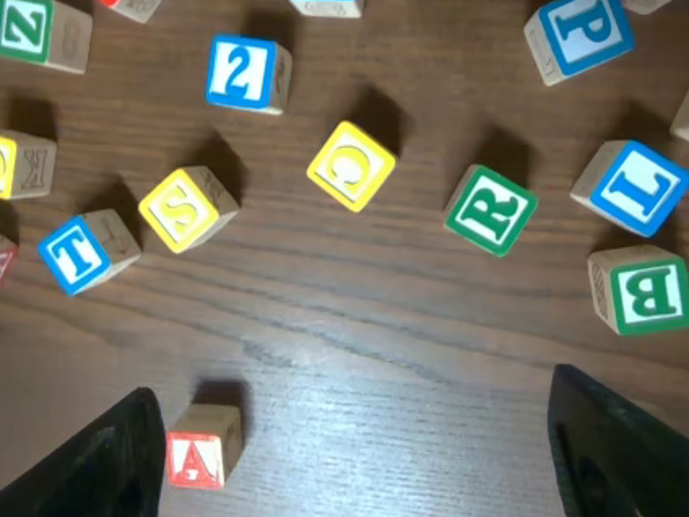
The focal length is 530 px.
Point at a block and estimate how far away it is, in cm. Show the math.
Pixel: (631, 187)
Edges: (590, 161), (671, 209)
Apparent size = sqrt((671 - 590)**2 + (209 - 161)**2) = 94 px
Real size ~ 3.8 cm
Depth = focal length * real size / apparent size = 530 * 3.8 / 94 = 21.4 cm
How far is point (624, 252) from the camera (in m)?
0.236
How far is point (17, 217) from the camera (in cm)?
29.3
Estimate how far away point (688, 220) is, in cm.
24.0
